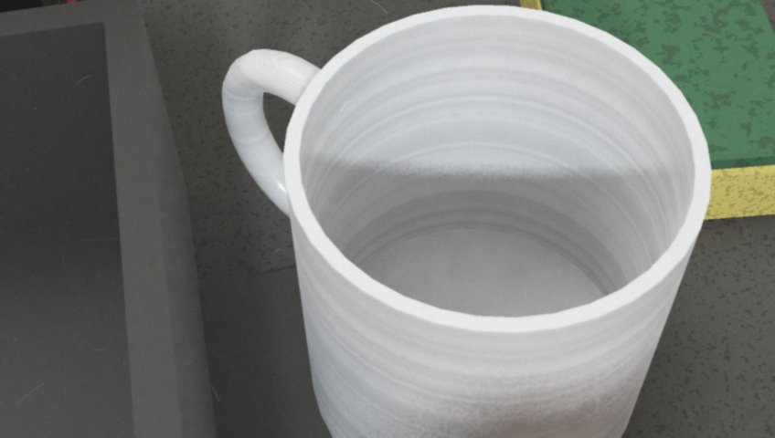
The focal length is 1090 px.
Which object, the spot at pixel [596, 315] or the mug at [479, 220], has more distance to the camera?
The mug at [479, 220].
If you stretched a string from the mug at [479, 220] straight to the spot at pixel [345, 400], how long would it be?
About 79 mm.
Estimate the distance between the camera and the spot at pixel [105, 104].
About 275 mm.
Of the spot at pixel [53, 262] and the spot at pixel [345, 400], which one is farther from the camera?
The spot at pixel [53, 262].
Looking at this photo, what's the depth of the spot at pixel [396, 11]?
About 364 mm.
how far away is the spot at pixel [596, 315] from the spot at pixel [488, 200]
About 102 mm.
